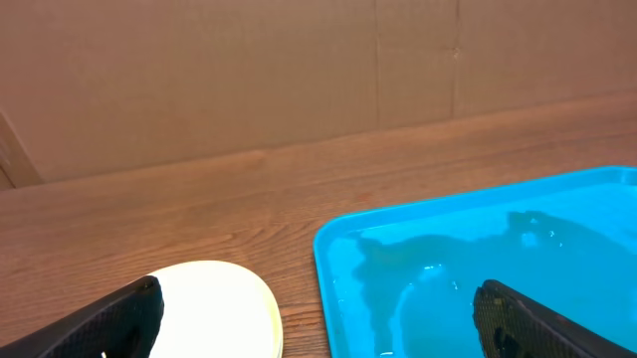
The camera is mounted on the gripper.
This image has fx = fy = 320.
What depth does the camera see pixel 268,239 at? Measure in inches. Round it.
15

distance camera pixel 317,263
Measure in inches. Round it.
12

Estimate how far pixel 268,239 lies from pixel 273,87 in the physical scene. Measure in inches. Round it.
12

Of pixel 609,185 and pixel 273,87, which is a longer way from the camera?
pixel 273,87

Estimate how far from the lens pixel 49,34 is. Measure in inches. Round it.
20

